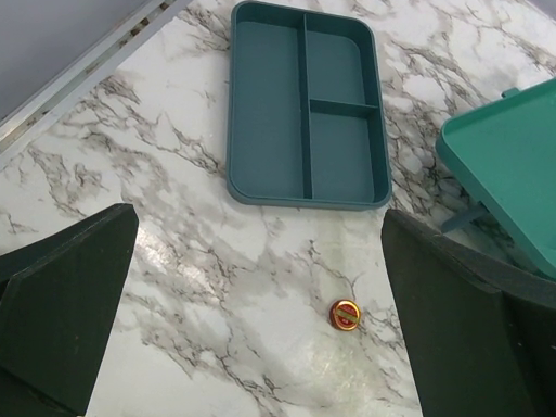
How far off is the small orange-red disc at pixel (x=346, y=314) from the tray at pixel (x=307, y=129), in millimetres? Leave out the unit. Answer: 174
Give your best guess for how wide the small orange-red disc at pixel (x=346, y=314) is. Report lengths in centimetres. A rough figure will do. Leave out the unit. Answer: 3
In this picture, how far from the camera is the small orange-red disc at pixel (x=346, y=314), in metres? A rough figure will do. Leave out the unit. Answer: 0.37
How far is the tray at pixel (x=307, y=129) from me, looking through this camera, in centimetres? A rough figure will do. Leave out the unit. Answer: 42
